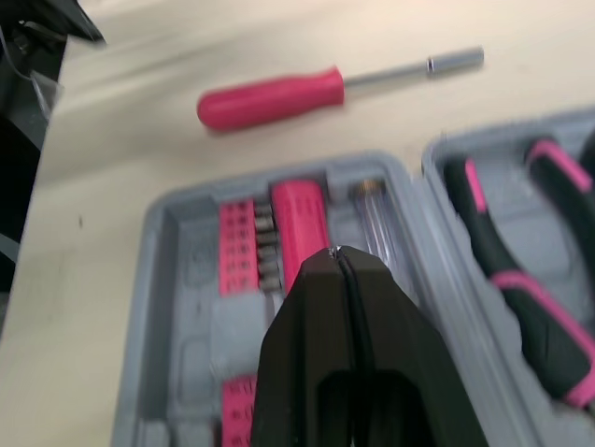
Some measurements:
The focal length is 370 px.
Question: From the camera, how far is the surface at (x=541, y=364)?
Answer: 0.113 meters

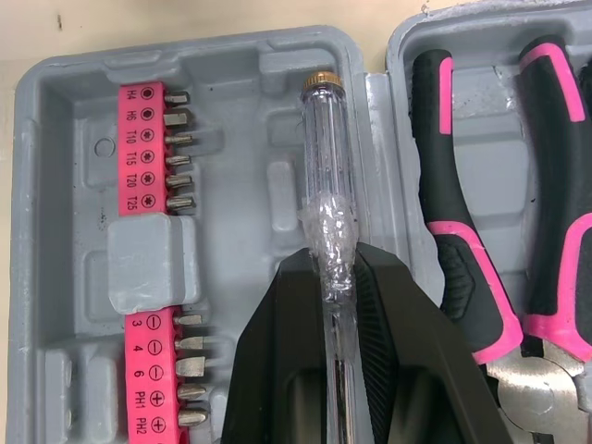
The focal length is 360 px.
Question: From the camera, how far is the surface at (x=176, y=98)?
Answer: 0.127 meters

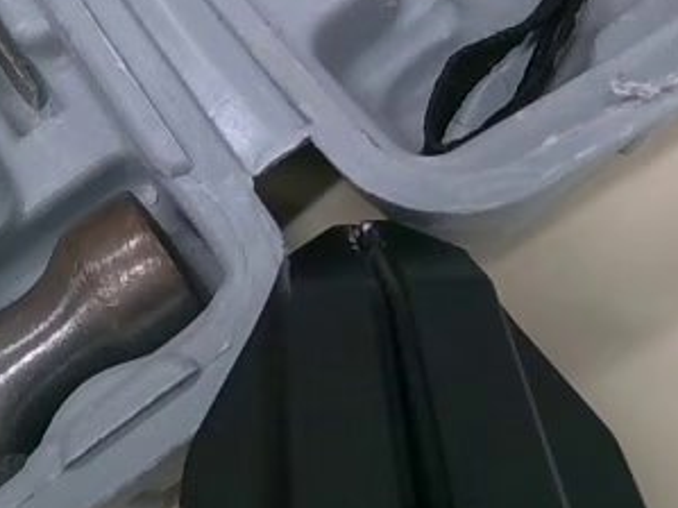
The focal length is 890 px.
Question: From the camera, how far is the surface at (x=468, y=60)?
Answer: 0.104 meters

